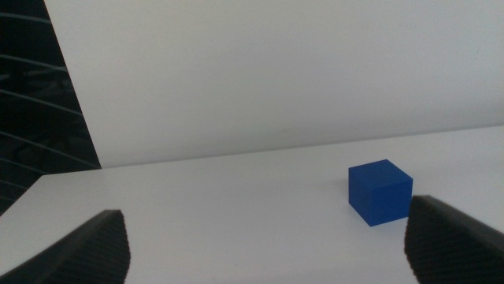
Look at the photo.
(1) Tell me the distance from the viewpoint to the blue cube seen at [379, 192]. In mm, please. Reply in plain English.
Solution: From where the picture was taken, the blue cube seen at [379, 192] is about 386 mm away.
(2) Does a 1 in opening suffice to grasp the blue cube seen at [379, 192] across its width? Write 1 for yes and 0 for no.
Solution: 0
